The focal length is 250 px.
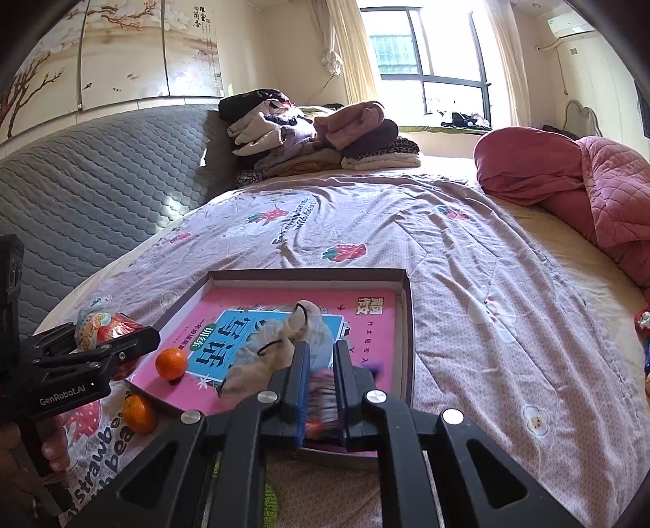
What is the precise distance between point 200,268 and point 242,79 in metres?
2.186

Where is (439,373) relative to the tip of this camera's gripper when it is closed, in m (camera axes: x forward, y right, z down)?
(0.067, 0.103, 0.043)

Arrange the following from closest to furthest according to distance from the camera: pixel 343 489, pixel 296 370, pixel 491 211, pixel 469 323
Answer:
pixel 296 370 → pixel 343 489 → pixel 469 323 → pixel 491 211

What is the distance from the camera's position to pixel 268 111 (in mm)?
1130

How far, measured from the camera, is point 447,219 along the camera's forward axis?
449 mm

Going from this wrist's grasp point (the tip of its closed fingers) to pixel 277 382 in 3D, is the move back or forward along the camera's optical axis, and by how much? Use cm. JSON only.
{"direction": "back", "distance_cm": 4.2}

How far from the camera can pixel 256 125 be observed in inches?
43.34

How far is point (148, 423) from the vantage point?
0.166 m

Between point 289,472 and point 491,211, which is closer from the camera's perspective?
point 289,472

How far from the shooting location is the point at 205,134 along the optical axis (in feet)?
3.489

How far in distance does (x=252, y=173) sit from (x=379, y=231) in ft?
3.486

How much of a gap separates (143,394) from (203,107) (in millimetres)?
1553

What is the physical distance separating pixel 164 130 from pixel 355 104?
915mm

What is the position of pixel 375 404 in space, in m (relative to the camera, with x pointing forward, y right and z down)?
(0.072, 0.017, 0.039)

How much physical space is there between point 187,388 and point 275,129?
128.6 centimetres

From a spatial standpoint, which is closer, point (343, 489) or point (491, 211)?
point (343, 489)

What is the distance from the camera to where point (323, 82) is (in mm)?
2010

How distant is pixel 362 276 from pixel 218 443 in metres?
0.274

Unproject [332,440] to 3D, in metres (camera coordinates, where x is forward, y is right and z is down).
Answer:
(0.144, 0.006, 0.105)

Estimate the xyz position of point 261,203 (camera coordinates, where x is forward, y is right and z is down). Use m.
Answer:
(0.735, -0.190, -0.251)

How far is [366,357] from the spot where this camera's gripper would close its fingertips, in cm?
11.1

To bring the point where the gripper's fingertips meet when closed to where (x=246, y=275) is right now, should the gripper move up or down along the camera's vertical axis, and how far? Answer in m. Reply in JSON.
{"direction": "up", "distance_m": 0.050}

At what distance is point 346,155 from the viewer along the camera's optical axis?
1.086 m

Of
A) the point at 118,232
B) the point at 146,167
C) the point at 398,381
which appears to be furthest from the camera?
the point at 146,167

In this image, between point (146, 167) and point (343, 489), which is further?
point (146, 167)

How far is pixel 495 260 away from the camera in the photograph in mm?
325

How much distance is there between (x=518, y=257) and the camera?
1.021 feet
